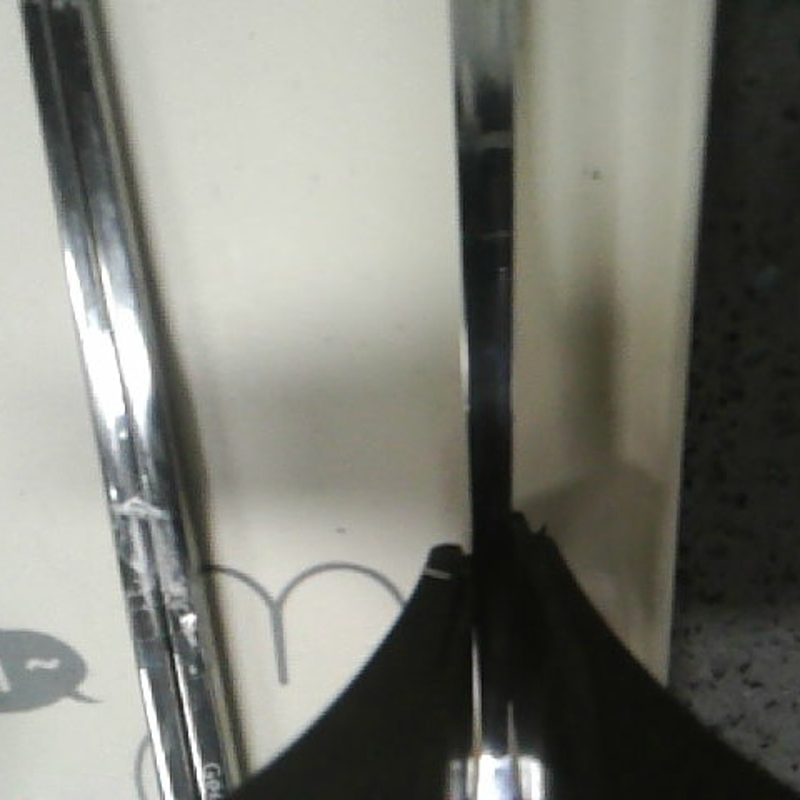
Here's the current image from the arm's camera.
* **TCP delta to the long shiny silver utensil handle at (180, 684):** Left: 5.4 centimeters; down: 2.6 centimeters; forward: 1.4 centimeters
